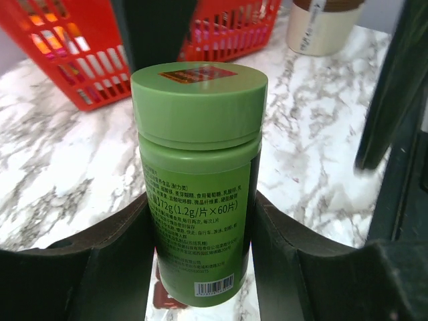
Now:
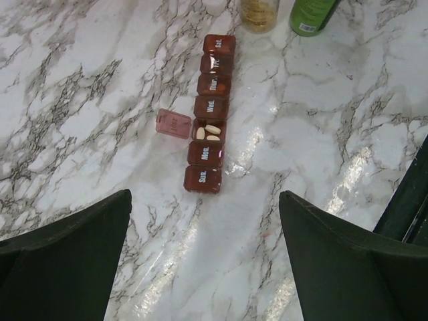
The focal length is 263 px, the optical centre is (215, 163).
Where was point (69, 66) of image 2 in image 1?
[43, 187]
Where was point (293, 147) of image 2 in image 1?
hidden
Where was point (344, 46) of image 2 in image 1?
[288, 153]
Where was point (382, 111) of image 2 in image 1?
[328, 208]
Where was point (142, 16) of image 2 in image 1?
[113, 138]
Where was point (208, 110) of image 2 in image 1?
hidden
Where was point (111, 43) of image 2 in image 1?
[84, 163]
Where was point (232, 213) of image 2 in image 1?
out of view
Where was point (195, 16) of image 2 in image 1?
hidden
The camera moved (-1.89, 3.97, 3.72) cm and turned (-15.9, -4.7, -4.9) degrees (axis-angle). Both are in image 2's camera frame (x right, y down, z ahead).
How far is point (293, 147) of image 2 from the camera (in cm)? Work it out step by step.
Same point in image 1: hidden, so can't triangulate
Depth by eye ≈ 30.7 cm
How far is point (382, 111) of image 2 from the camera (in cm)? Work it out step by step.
Same point in image 1: (328, 208)
Lens distortion: small
Without the rotation = (328, 208) rotated by (15.9, 4.7, 4.9) degrees = (352, 146)
Disparity in y = 146 - 111 = 35 px
Pixels from centre = 146 - 163 = -17 px
Depth = (focal length * move down - pixels from centre * move ahead) / disparity = (263 * 3.97 - (-17) * 3.72) / 35 = (1044.11 - (-63.24)) / 35 = 1107.35 / 35 = 31.6 cm
